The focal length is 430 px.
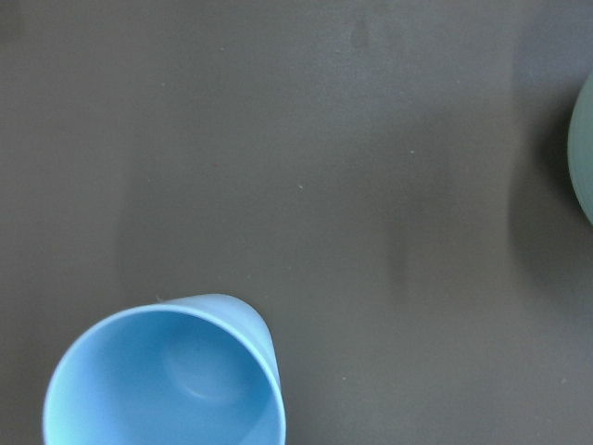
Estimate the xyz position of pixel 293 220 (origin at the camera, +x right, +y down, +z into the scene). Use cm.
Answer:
(-0.2, 0.0, 21.8)

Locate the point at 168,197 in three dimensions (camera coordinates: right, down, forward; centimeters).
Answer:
(-6.6, -1.2, 22.0)

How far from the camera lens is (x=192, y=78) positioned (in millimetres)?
220

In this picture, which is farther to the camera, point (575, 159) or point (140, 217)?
point (140, 217)

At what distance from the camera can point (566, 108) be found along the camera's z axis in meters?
0.22

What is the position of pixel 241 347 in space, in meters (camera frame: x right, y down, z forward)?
(-0.029, 0.064, 0.217)

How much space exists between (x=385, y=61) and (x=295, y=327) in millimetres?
143

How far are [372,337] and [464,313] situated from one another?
48 mm

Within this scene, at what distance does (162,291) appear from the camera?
219mm

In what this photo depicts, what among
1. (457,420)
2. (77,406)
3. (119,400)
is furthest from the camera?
(457,420)

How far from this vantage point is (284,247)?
21.8cm

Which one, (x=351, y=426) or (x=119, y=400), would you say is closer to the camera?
(x=119, y=400)

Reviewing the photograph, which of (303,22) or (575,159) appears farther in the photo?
(303,22)

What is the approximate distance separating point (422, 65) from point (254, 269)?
134 millimetres

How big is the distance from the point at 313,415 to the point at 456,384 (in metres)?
0.07

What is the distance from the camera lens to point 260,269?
0.22m

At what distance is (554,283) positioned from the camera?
0.706ft

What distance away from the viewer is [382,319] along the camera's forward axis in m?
0.22

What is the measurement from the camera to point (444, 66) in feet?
0.71

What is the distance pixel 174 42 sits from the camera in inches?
8.67

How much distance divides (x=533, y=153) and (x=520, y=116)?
2.0cm

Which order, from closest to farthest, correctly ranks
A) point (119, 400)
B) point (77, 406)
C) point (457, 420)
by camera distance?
1. point (77, 406)
2. point (119, 400)
3. point (457, 420)
